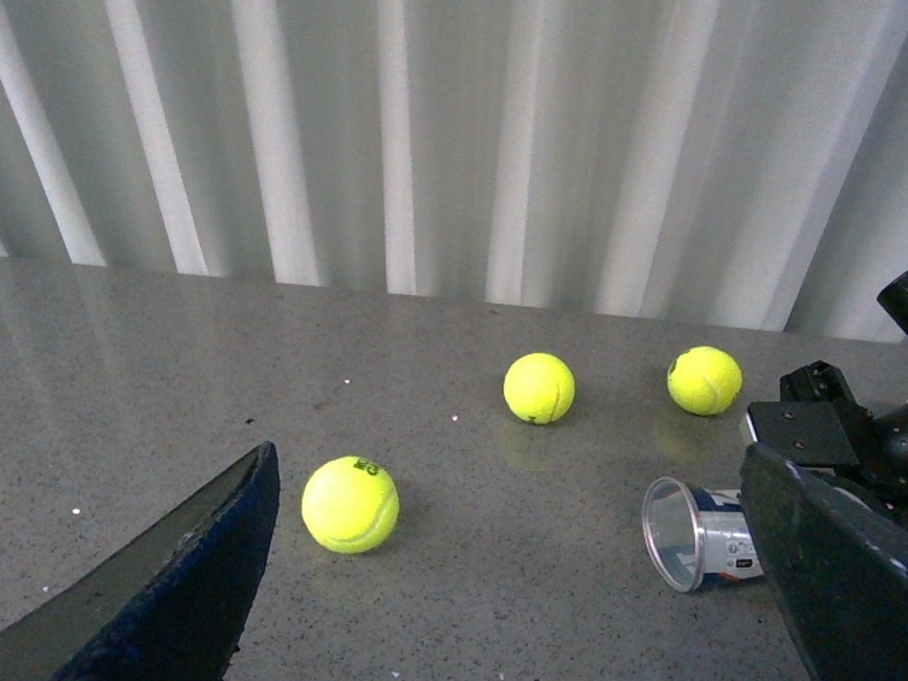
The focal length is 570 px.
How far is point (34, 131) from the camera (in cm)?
69.1
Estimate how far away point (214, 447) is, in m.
0.49
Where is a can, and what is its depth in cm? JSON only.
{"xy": [695, 525], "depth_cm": 37.1}
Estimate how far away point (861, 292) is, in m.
0.70
